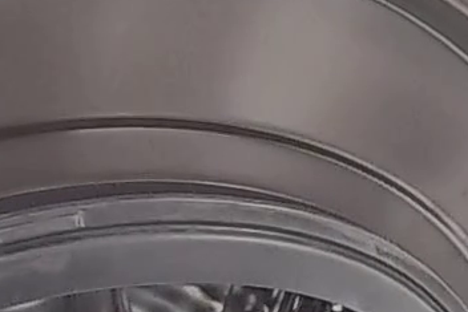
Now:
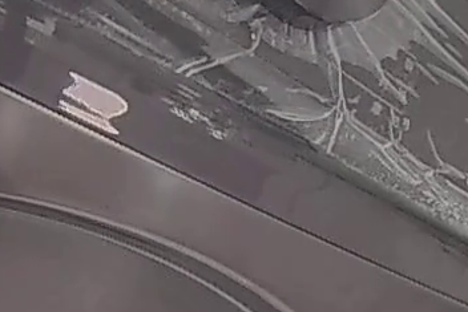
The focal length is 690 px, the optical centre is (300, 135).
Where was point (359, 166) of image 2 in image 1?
out of view
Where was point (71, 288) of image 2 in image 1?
[376, 66]
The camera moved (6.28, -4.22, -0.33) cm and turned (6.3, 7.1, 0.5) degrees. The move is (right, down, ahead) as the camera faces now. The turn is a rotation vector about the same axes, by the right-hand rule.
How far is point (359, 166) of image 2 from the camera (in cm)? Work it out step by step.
Match in image 1: out of view, so can't triangulate
Depth ≈ 23.0 cm
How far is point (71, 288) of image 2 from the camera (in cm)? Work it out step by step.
Match in image 1: (376, 66)
Lens distortion: too large to triangulate
Depth ≈ 19.0 cm
